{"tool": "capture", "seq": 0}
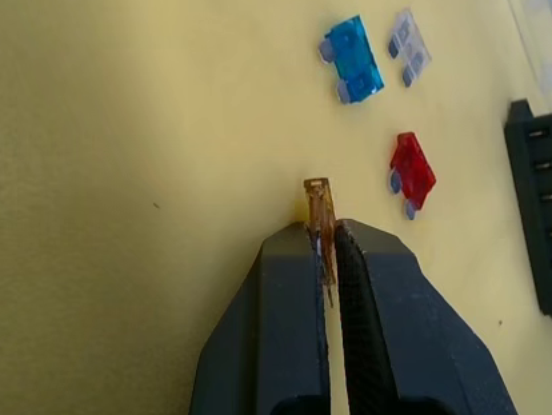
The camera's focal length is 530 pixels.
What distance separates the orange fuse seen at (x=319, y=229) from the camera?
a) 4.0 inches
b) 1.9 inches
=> a)
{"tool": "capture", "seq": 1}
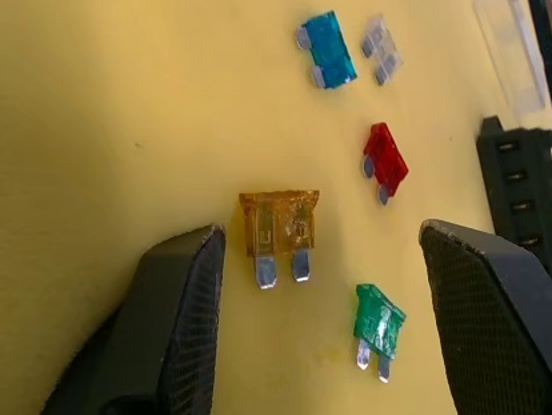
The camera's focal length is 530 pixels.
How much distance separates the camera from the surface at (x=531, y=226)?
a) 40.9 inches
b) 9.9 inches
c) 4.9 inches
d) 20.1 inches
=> b)
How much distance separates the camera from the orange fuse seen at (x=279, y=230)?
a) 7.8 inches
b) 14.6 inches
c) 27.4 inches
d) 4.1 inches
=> d)
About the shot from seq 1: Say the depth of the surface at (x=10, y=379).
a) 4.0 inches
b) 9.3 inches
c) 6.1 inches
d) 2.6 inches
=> d)
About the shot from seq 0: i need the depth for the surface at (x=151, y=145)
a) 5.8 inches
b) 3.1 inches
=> b)
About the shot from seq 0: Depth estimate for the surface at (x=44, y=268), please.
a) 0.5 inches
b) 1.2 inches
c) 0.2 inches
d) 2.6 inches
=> d)
